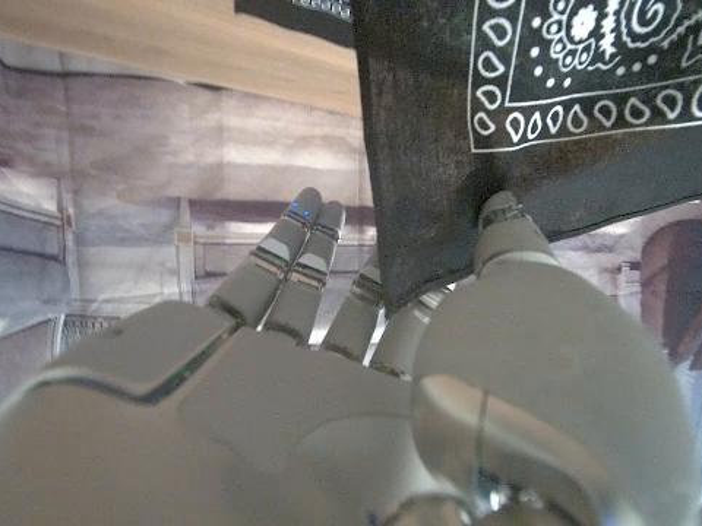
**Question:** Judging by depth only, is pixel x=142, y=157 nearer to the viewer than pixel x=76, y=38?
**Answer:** no

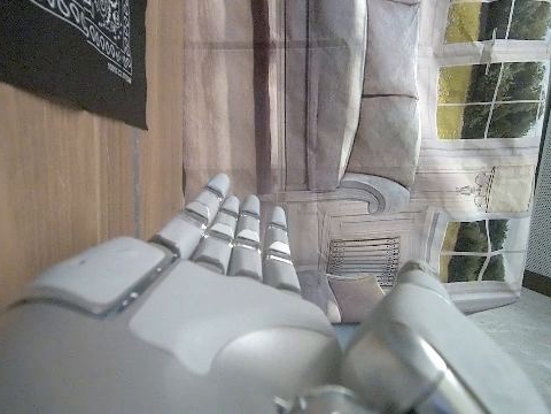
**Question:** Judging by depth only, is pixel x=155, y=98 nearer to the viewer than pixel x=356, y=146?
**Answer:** yes

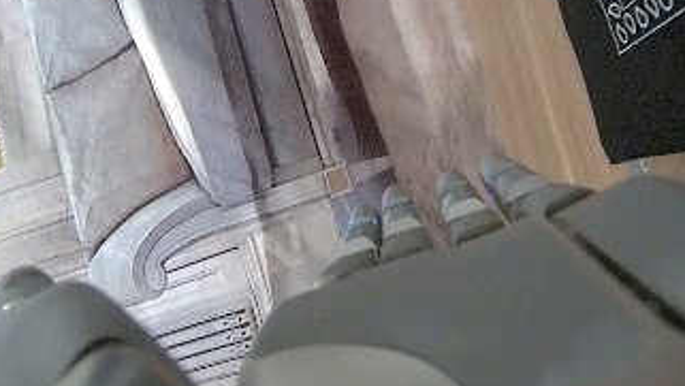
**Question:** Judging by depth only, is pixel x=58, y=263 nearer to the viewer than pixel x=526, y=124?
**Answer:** no

